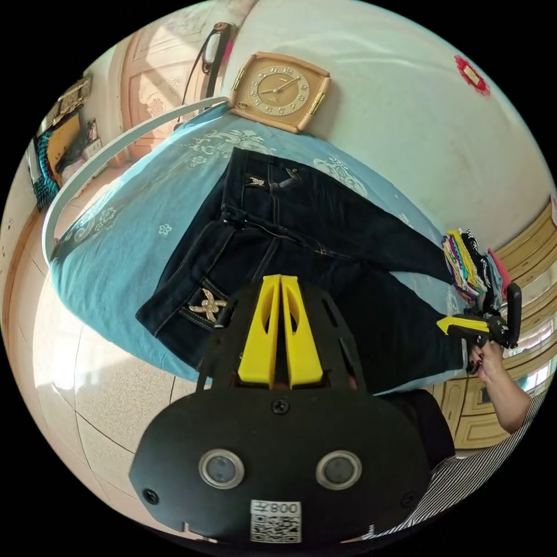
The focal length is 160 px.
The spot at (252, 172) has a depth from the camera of 47.5 centimeters.
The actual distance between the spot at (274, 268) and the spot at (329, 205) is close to 38.8 centimeters.
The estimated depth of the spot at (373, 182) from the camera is 89.4 centimeters.
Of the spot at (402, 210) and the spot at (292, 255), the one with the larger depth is the spot at (402, 210).
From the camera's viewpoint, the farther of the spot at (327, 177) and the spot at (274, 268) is the spot at (327, 177).
